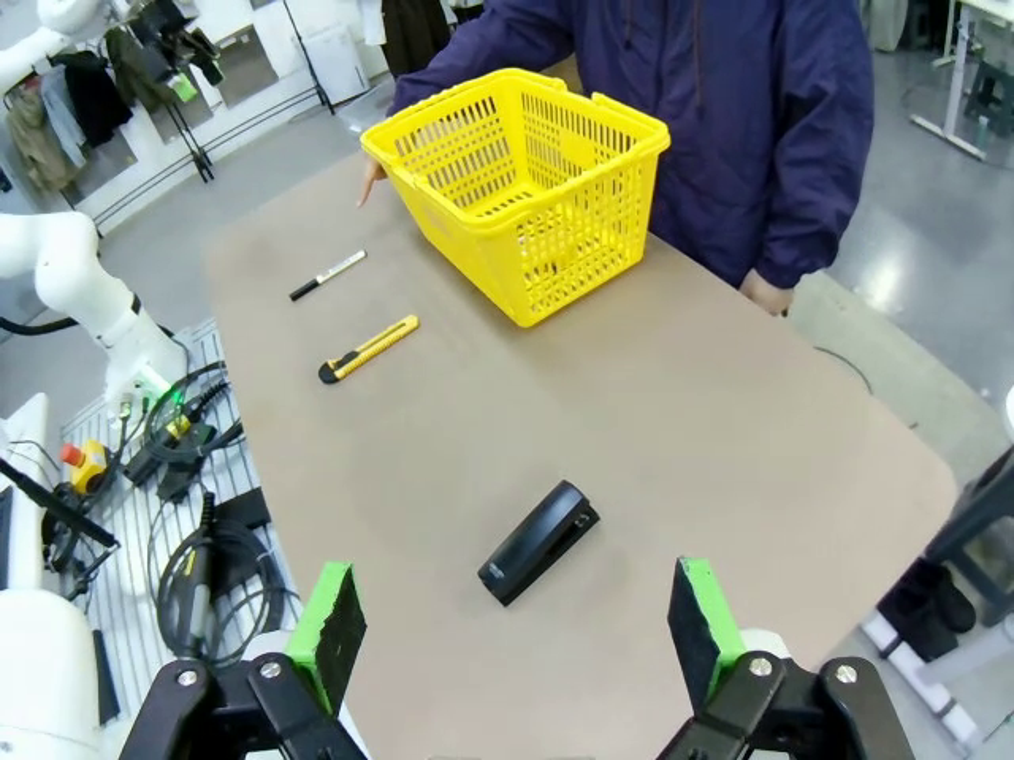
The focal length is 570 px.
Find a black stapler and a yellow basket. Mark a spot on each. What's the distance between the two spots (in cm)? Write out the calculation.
Black stapler: at (564, 515), depth ~ 47.3 cm
Yellow basket: at (523, 174), depth ~ 85.5 cm
Offset in the image plane ~ 44.4 cm
Depth offset = 85.5 - 47.3 = 38.2 cm
Straight-line distance = sqrt(offset in the image plane**2 + depth offset**2) = sqrt(44.4**2 + 38.2**2) = 58.6 cm
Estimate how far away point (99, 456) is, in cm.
86.1
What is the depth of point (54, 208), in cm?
306.5
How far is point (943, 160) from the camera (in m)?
2.14
